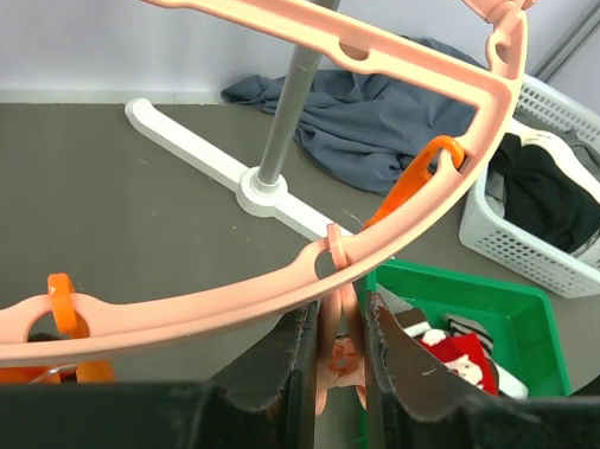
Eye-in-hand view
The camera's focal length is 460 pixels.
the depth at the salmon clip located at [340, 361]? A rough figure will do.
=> Roughly 13 cm from the viewpoint.
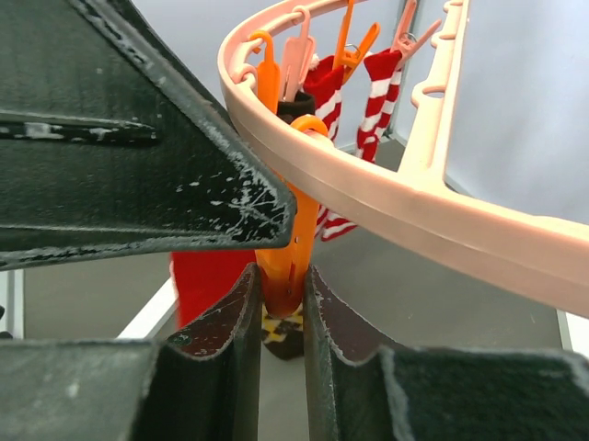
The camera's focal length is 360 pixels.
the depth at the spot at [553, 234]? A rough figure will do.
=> Roughly 6 cm from the viewpoint.
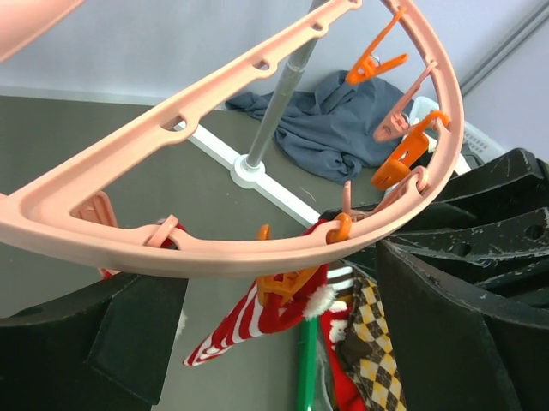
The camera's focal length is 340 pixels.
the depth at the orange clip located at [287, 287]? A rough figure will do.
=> Roughly 16 cm from the viewpoint.
